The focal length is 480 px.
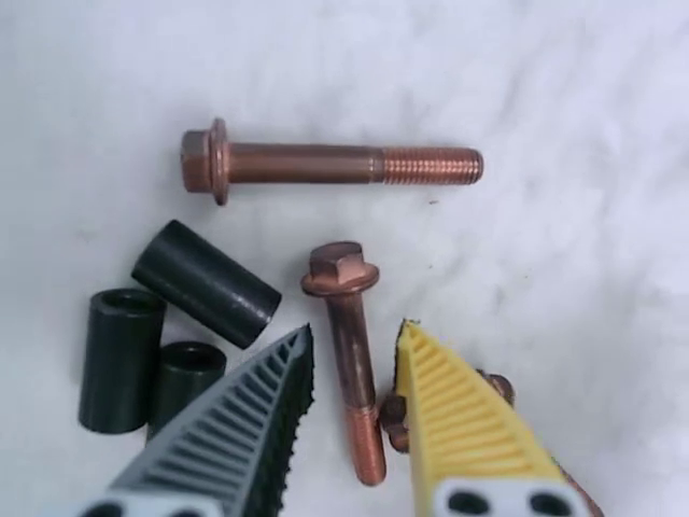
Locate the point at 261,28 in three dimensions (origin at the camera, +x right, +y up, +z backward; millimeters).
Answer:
(-22, 60, -126)

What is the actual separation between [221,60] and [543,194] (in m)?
0.095

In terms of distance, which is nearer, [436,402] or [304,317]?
[436,402]

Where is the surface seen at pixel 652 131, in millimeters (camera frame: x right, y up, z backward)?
(86, 36, -136)

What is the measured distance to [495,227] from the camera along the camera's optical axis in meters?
0.140

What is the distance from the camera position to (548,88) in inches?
5.20

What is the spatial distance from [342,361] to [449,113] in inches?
2.98

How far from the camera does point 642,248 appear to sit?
0.144 meters

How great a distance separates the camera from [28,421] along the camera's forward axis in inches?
5.99

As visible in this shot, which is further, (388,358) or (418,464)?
(388,358)

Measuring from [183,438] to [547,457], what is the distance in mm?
66

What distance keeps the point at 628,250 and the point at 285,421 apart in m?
0.111

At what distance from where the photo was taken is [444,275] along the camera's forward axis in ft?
0.469

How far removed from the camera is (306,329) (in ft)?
0.438

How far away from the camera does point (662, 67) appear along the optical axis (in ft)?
0.433

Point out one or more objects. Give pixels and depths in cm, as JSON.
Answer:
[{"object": "copper bolt", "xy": [347, 357], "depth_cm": 14.1}]

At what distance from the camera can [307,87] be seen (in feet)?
0.425
